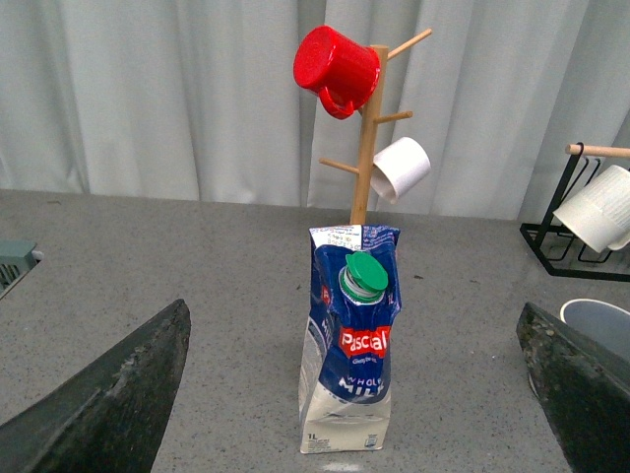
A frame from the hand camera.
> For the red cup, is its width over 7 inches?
no
